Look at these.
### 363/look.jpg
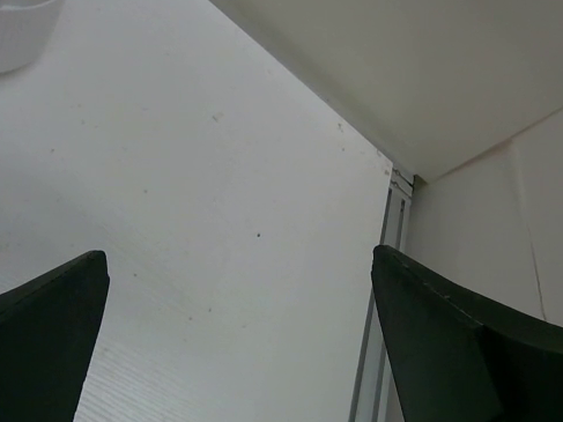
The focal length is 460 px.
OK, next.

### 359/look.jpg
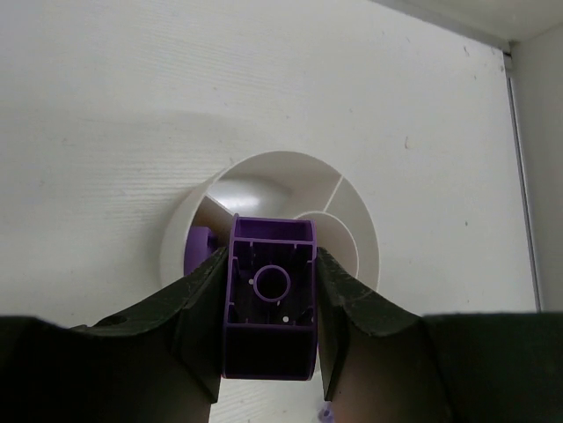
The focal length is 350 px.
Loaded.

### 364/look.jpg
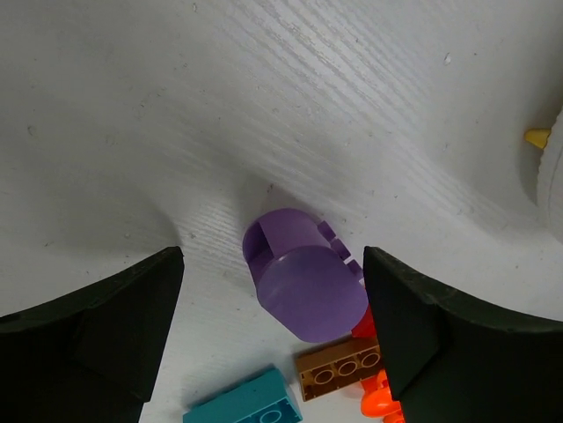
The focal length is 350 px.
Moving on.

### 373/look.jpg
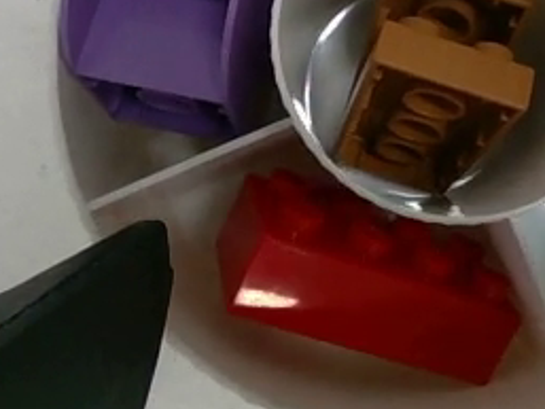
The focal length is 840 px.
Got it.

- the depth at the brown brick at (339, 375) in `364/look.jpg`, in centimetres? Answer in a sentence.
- The z-distance from the camera to the brown brick at (339, 375) in `364/look.jpg` is 22.6 cm.
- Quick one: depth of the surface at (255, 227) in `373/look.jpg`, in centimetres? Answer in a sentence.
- The image puts the surface at (255, 227) in `373/look.jpg` at a depth of 17.2 cm.
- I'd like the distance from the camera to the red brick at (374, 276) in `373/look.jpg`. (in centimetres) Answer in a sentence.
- The range from the camera to the red brick at (374, 276) in `373/look.jpg` is 17.5 cm.
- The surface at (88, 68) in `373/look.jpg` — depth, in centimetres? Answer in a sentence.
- The camera is separated from the surface at (88, 68) in `373/look.jpg` by 16.6 cm.
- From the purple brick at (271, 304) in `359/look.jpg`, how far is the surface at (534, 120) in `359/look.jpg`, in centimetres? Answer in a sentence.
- The segment joining the purple brick at (271, 304) in `359/look.jpg` and the surface at (534, 120) in `359/look.jpg` has a length of 69.2 cm.
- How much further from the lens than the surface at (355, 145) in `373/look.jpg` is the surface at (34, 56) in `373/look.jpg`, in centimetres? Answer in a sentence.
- The surface at (34, 56) in `373/look.jpg` is farther from the camera than the surface at (355, 145) in `373/look.jpg` by 9.0 cm.
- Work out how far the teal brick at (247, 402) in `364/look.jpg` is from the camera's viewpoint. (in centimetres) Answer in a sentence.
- The distance from the camera to the teal brick at (247, 402) in `364/look.jpg` is 19.8 cm.
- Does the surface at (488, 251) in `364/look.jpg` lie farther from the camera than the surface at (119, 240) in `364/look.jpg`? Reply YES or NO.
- YES.
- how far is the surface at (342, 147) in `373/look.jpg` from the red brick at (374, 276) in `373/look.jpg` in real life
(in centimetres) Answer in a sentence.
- The actual distance between the red brick at (374, 276) in `373/look.jpg` and the surface at (342, 147) in `373/look.jpg` is close to 2.8 cm.
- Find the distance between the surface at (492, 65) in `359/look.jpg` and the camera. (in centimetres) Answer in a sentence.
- The surface at (492, 65) in `359/look.jpg` lies at roughly 55.7 cm from the camera.
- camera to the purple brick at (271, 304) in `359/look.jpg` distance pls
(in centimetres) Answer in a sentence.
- The z-distance from the camera to the purple brick at (271, 304) in `359/look.jpg` is 12.3 cm.
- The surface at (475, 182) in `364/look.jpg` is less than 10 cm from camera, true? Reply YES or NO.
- NO.
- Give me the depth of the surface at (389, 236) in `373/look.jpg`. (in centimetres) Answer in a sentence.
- The range from the camera to the surface at (389, 236) in `373/look.jpg` is 17.9 cm.
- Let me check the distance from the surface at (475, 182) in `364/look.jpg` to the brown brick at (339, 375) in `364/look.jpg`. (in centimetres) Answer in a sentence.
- As the crow flies, the surface at (475, 182) in `364/look.jpg` to the brown brick at (339, 375) in `364/look.jpg` is 14.6 cm.
